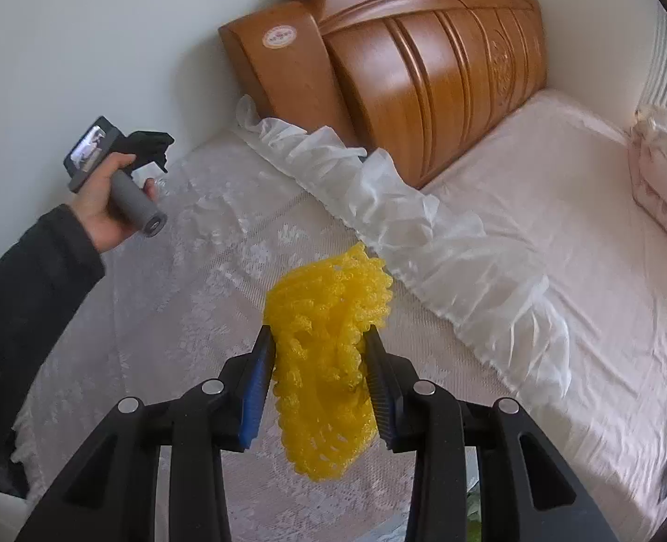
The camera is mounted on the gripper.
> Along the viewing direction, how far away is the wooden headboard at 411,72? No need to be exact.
46 centimetres
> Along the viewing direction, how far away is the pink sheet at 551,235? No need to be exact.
56 centimetres
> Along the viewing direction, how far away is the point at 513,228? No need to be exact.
59 centimetres
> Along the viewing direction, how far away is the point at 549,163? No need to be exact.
68 centimetres
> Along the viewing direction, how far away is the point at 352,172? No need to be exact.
30 centimetres
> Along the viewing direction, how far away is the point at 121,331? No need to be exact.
27 centimetres
